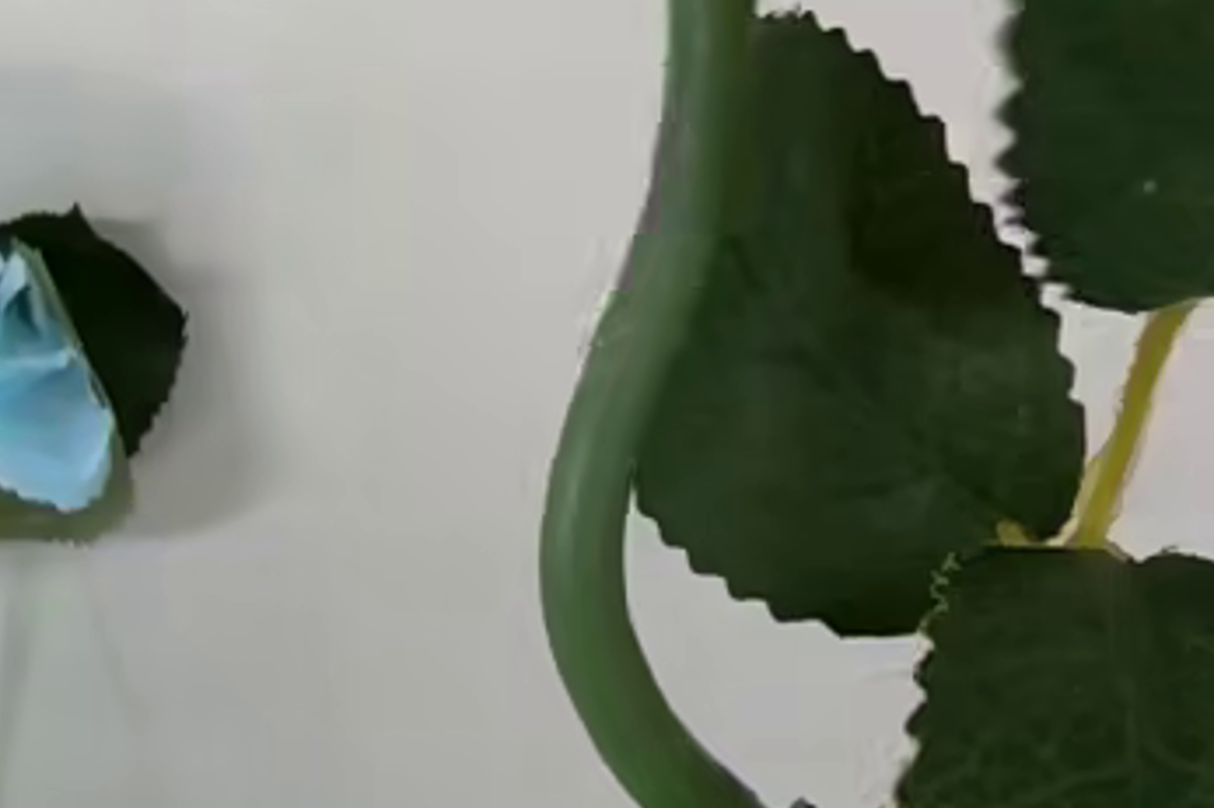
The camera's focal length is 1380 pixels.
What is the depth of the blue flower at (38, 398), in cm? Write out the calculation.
Physical span: about 6.1 cm
Edge pixels: (38, 285), (38, 501)
Span in pixels = 501 - 285 = 216 px
Distance from the camera = focal length * physical span / span in pixels = 1380 * 6.1 / 216 = 39.0 cm
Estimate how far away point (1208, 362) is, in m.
0.387
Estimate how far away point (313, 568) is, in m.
0.435
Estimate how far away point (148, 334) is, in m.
0.415
